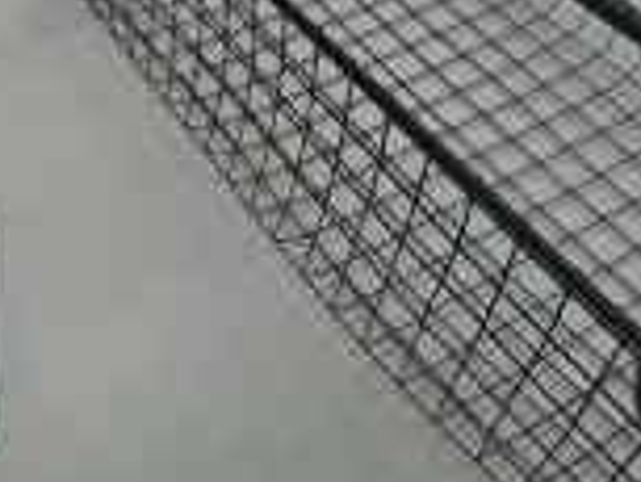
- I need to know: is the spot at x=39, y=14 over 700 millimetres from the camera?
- No.
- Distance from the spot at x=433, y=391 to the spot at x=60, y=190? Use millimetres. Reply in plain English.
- I get 123 millimetres.
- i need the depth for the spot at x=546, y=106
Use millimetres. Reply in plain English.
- 305 millimetres or so.
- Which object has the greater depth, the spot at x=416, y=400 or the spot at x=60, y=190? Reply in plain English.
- The spot at x=60, y=190 is deeper.
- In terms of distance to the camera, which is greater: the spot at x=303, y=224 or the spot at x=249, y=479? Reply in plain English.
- I'd go with the spot at x=303, y=224.
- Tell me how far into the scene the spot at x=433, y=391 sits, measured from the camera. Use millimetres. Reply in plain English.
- Around 232 millimetres.
